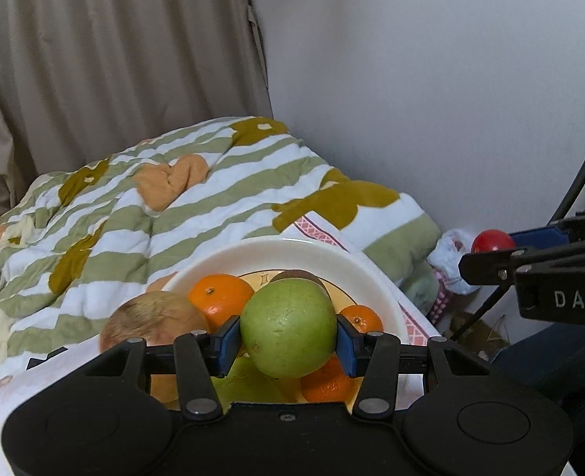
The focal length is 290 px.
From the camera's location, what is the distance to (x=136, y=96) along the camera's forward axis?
1.005m

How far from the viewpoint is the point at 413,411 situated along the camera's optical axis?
0.181ft

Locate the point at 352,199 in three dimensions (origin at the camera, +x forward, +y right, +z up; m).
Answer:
(0.484, 0.101, 0.064)

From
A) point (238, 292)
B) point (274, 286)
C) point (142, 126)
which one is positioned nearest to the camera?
point (274, 286)

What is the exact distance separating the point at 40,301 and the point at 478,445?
0.759 m

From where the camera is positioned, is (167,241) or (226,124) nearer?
(167,241)

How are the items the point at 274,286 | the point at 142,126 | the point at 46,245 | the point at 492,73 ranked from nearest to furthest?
the point at 274,286 < the point at 492,73 < the point at 46,245 < the point at 142,126

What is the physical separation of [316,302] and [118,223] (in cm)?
61.3

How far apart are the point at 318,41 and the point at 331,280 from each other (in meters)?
0.831

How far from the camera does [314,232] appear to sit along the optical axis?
12.94 inches

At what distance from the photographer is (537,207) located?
43.0 centimetres

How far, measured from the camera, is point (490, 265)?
12.2 cm

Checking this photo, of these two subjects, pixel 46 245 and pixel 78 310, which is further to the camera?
pixel 46 245

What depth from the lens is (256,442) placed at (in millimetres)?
49

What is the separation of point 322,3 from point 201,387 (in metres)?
0.949

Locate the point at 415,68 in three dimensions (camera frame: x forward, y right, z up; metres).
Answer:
(0.549, 0.283, 0.394)

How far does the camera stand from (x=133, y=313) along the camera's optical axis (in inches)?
5.95

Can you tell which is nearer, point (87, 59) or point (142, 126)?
point (87, 59)

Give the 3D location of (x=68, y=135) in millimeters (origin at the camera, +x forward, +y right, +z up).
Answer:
(937, -964, 464)

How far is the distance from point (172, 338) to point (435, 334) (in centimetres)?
19.3

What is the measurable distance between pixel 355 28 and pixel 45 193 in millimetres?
1139

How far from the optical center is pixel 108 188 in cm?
78.4

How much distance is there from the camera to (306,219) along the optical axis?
0.348 metres
